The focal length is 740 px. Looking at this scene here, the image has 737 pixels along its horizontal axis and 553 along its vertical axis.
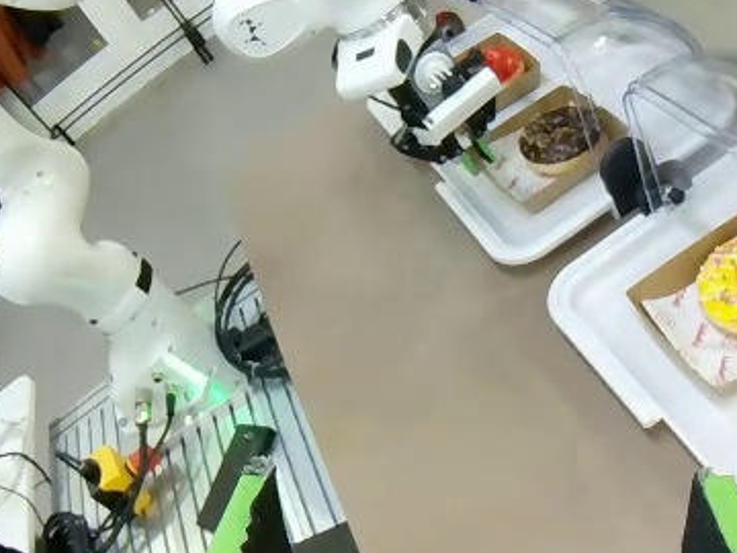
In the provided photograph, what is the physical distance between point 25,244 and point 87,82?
359.1 centimetres

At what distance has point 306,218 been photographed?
95.7cm

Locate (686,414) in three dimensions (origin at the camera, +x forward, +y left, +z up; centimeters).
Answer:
(53.1, -24.3, -10.7)

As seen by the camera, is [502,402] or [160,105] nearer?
[502,402]

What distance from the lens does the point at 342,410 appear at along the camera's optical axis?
721 millimetres

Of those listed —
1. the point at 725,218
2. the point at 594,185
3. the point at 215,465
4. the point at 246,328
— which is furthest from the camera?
the point at 246,328

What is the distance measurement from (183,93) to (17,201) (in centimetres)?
312.5

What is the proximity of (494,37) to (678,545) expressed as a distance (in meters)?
0.711

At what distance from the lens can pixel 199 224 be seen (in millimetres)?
2808

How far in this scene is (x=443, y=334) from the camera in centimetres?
72.0

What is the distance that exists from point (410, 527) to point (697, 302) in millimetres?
308

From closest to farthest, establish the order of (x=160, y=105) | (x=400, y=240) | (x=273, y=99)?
1. (x=400, y=240)
2. (x=273, y=99)
3. (x=160, y=105)

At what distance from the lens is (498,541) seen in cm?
55.4

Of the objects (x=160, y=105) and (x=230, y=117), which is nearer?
(x=230, y=117)

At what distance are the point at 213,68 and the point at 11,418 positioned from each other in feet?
9.666

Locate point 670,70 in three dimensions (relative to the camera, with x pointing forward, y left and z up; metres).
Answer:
(0.530, -0.231, 0.161)

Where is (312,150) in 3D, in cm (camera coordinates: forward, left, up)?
(105.4, 8.2, 17.9)

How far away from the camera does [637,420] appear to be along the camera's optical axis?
559mm

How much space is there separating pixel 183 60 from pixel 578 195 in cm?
383.0

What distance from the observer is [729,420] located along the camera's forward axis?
1.668 ft

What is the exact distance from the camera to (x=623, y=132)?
28.25 inches

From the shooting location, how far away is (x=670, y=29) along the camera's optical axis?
0.625 meters

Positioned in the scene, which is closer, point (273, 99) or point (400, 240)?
point (400, 240)
